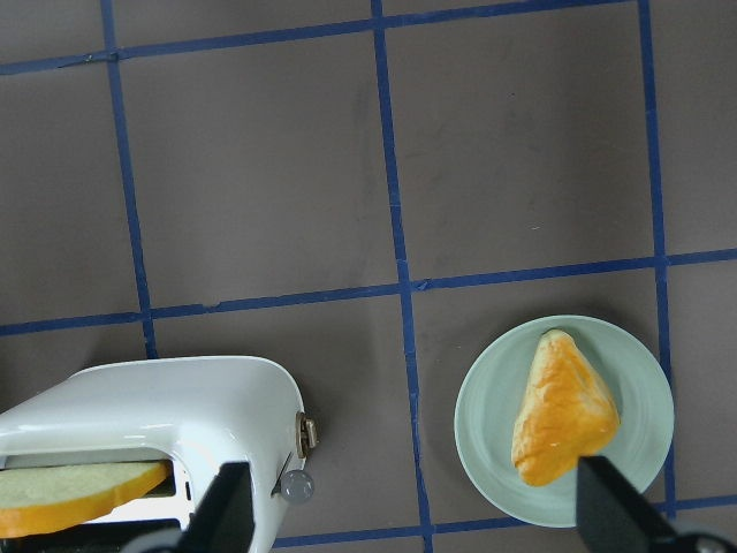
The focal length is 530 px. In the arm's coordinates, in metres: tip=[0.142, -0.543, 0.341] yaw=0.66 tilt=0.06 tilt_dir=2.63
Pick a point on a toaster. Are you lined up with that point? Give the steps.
Toaster: pixel (200, 415)
Spot straight below the gripper: (393, 324)
Error right in the picture ≈ -0.132 m
Error up in the picture ≈ -0.040 m
Picture right, in the arm's axes = (cos(yaw), sin(yaw)) = (cos(0.66), sin(0.66)) = (0.790, 0.613)
Picture up, in the arm's axes = (-sin(yaw), cos(yaw)) = (-0.613, 0.790)
Move = error right × picture right + error up × picture up = -0.132 × (0.790, 0.613) + (-0.040) × (-0.613, 0.790) = (-0.080, -0.113) m
New position = tip + move = (0.142, -0.543) + (-0.080, -0.113) = (0.062, -0.656) m
Length of the move = √((-0.080)² + (-0.113)²) = 0.138 m
Lined up (within 0.02 m)? 0.138 ≥ 0.02, so no
